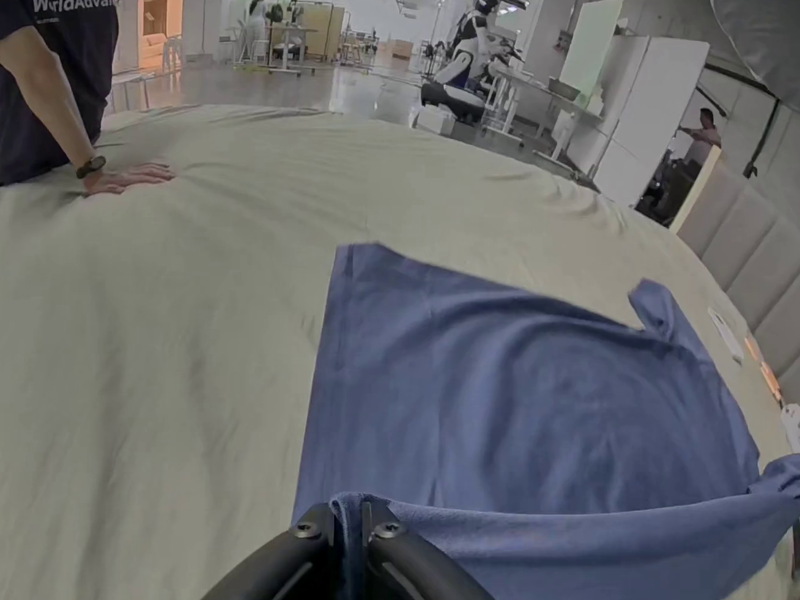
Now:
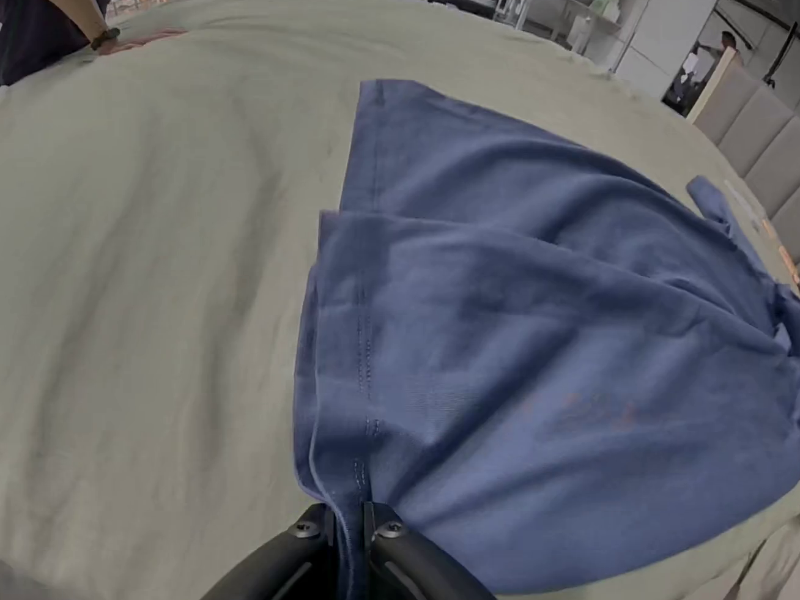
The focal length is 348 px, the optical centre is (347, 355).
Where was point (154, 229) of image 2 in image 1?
[127, 557]
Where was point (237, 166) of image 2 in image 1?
[194, 487]
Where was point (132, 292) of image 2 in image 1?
out of view
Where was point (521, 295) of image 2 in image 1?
out of view
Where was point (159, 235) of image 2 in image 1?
[132, 565]
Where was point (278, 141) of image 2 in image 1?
[233, 451]
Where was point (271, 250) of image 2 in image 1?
hidden
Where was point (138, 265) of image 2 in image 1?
[120, 593]
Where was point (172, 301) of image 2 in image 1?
out of view
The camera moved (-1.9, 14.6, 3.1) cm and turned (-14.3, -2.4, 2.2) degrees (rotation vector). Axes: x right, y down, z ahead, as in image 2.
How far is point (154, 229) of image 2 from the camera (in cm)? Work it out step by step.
Match in image 1: (127, 557)
Lens distortion: too large to triangulate
Depth by eye ≈ 15.6 cm
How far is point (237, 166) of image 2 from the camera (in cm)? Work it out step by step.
Match in image 1: (194, 487)
Lens distortion: too large to triangulate
Depth by eye ≈ 18.0 cm
